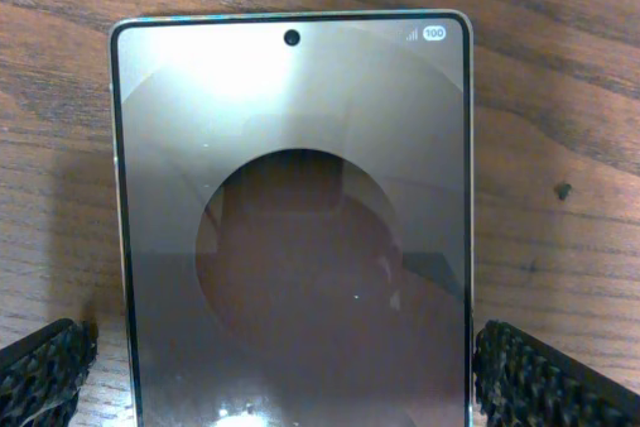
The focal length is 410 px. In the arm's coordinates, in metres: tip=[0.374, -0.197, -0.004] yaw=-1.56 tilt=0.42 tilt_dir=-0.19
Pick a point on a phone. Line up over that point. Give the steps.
Phone: pixel (292, 225)
Going straight down, the gripper lands at: (280, 345)
Gap right in the picture: about 0.002 m
Gap up in the picture: about 0.028 m
Picture right, in the arm's axes = (cos(yaw), sin(yaw)) = (cos(-1.56), sin(-1.56)) = (0.011, -1.000)
Picture up, in the arm's axes = (-sin(yaw), cos(yaw)) = (1.000, 0.011)
Move = gap right * picture right + gap up * picture up = 0.002 * (0.011, -1.000) + 0.028 * (1.000, 0.011) = (0.028, -0.002) m
Goal = tip + move = (0.374, -0.197) + (0.028, -0.002) = (0.402, -0.199) m
Distance to move = sqrt(0.028^2 + (-0.002)^2) = 0.028 m
Lined up already (within 0.02 m)? 0.028 >= 0.02, so no
